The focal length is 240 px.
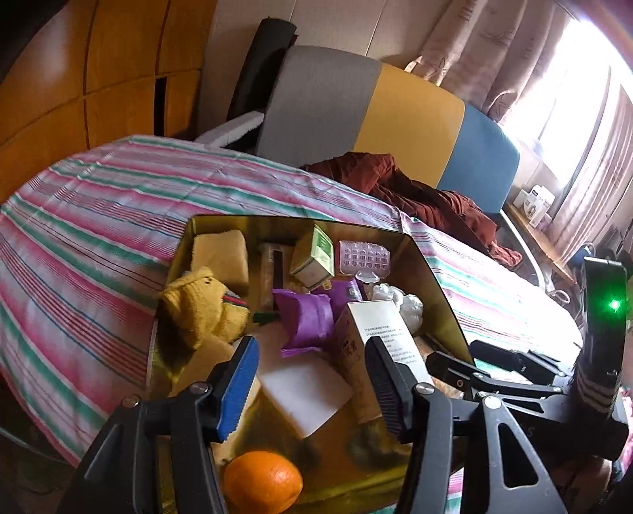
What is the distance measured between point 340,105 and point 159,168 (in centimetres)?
70.9

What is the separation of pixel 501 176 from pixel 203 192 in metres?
1.158

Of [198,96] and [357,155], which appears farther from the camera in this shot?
[198,96]

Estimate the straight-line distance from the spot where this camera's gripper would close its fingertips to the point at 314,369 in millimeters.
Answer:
72

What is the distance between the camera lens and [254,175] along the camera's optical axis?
1.348 feet

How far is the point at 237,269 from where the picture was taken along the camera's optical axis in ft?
0.746

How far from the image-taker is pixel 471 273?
39.7 centimetres

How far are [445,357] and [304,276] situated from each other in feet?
0.479

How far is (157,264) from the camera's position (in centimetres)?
24.4

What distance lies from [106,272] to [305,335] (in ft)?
0.812

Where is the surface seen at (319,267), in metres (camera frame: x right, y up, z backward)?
(0.008, 0.008, -0.228)

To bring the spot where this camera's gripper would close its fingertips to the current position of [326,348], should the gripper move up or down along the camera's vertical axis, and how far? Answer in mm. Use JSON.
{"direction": "down", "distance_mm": 26}

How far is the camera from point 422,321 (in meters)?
0.269

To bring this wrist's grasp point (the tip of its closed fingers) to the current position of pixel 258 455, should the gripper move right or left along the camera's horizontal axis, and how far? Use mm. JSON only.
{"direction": "left", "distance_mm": 33}

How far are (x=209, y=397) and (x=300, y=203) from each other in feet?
1.148

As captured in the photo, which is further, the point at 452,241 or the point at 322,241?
the point at 452,241

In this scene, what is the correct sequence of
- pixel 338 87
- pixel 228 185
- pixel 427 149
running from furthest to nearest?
pixel 427 149 → pixel 338 87 → pixel 228 185

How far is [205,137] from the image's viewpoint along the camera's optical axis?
0.546m

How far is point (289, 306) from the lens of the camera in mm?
197

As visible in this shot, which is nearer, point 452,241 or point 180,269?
point 180,269

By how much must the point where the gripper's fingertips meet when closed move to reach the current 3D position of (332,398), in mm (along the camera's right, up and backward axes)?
(17, -63, -45)

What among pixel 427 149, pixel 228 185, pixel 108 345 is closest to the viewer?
pixel 108 345

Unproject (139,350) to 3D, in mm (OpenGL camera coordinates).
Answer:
(-159, -70, -177)

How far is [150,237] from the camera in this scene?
10.43 inches

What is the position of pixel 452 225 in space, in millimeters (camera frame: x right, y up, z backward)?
(360, 128, -538)

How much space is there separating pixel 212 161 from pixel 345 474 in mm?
529

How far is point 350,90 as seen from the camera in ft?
2.351
